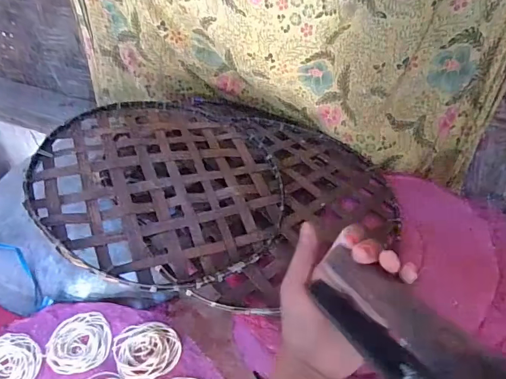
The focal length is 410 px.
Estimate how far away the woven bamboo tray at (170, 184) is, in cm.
60.5
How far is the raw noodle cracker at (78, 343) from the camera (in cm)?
50.4
